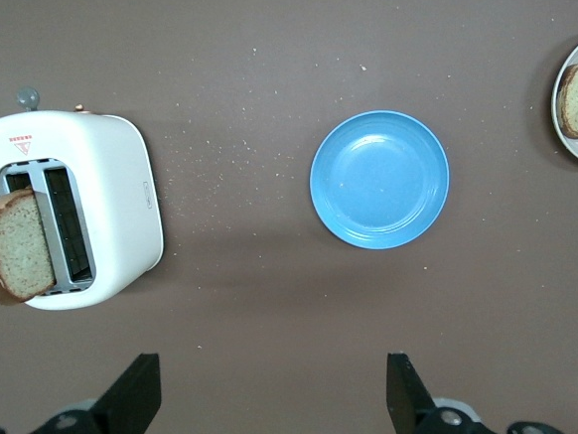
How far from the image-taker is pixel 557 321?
1.974 feet

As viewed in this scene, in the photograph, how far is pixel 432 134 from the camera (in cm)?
52.9

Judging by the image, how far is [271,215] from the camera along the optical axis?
1.906 feet

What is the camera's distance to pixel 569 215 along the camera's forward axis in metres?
0.571

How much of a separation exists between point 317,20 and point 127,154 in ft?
1.027

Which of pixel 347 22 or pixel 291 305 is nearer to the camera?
pixel 347 22

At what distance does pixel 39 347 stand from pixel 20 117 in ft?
1.330

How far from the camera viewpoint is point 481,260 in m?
0.587

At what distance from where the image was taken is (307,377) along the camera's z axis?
0.630 metres

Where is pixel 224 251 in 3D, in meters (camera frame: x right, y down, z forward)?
(-0.098, 0.053, 0.593)

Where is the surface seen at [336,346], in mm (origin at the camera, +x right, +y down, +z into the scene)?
(76, 208, 618)

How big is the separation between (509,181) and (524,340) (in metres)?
0.262

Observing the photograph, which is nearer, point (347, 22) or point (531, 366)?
point (347, 22)

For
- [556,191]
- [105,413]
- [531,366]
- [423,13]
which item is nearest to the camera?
[105,413]

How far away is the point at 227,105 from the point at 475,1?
37.3 cm

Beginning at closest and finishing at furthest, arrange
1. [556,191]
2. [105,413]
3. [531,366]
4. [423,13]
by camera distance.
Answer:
[105,413] → [423,13] → [556,191] → [531,366]

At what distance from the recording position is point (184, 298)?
60.8 centimetres

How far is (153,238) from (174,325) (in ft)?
0.529

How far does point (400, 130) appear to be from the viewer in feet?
1.772

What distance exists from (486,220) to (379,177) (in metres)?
0.180

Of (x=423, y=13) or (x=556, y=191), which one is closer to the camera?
(x=423, y=13)

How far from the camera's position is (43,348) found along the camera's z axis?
0.629m

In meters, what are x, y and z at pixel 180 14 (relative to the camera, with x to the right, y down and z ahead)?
(-0.150, -0.280, 0.531)
